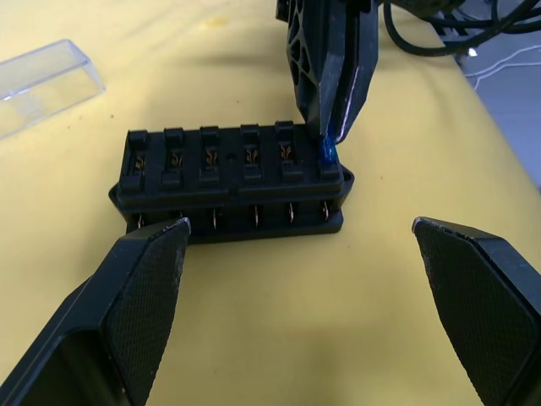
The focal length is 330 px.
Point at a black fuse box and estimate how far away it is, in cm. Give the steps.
Pixel: (248, 182)
Edge pixels: (110, 190), (353, 175)
Apparent size = √((353 − 110)² + (190 − 175)²) = 243 px
Physical size ≈ 10.0 cm
Depth = focal length × physical size ÷ apparent size = 330 × 10.0 ÷ 243 = 13.6 cm
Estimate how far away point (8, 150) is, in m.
0.17
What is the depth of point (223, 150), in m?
0.14
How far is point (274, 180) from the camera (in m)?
0.13
